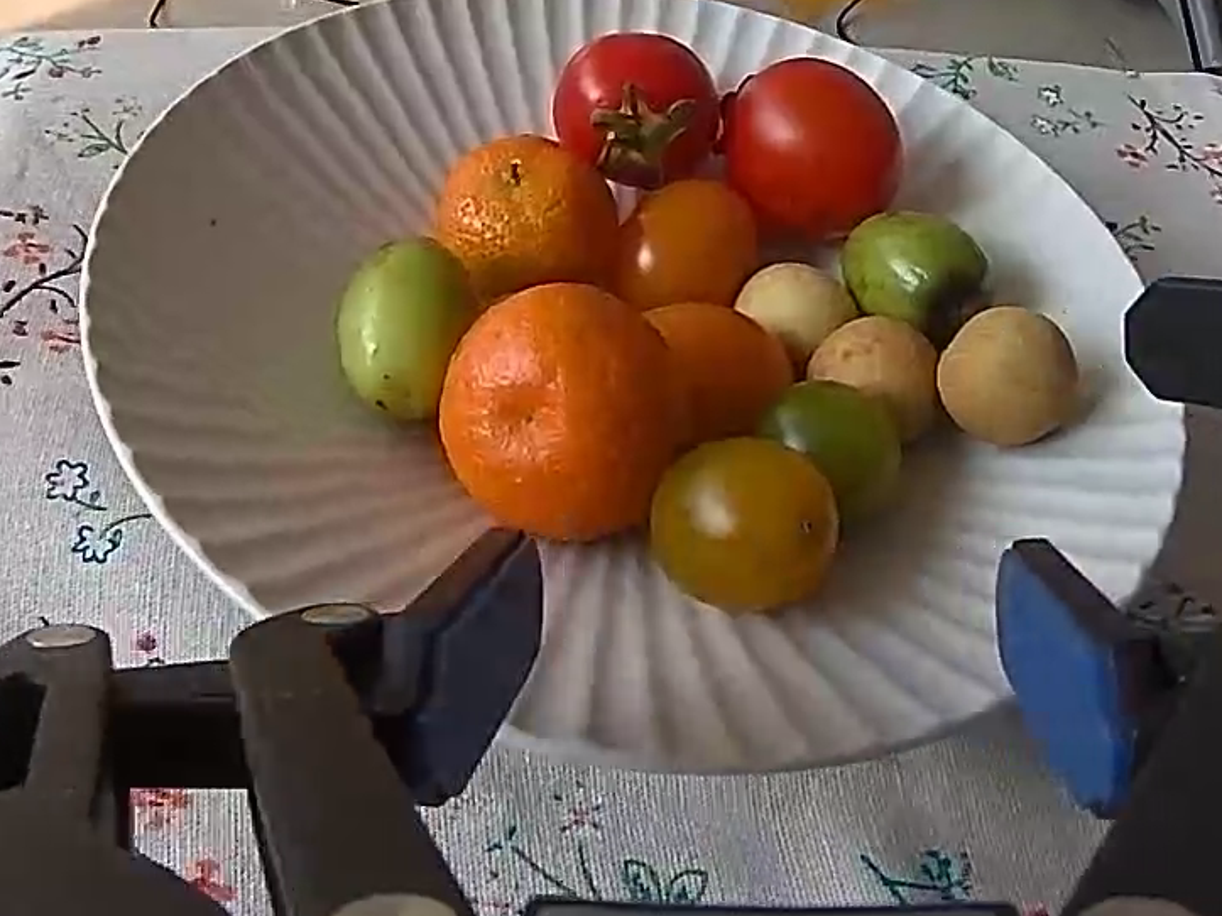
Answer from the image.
If you covered the half of the photo that does show the tan round fruit located at (1008, 370), which half would stay visible, left or right? -> left
Which way, left or right, is the wrong direction to pan the camera to centre the tan round fruit located at (1008, 370)? -> left
Seen through the front of a slide of this image, which side holds the white plate located at (313, 149), right or left? -> left
